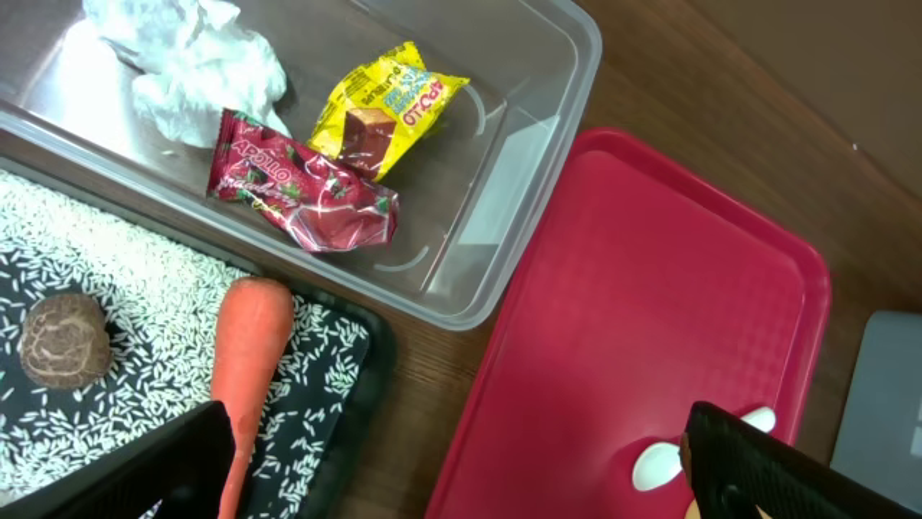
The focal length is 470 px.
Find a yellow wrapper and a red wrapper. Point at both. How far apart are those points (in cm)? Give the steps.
Yellow wrapper: at (392, 95), depth ≈ 27.7 cm
Red wrapper: at (334, 209), depth ≈ 26.1 cm
Offset in the image plane ≈ 7.5 cm
Depth offset = 27.7 - 26.1 = 1.6 cm
Distance = sqrt(offset in the image plane^2 + depth offset^2) = sqrt(7.5^2 + 1.6^2) = 7.7 cm
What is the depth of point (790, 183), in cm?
43.2
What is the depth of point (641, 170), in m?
0.374
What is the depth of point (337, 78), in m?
0.301
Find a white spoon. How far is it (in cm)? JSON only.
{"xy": [657, 467], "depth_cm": 35.8}
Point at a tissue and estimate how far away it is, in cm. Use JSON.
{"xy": [206, 59], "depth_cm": 24.6}
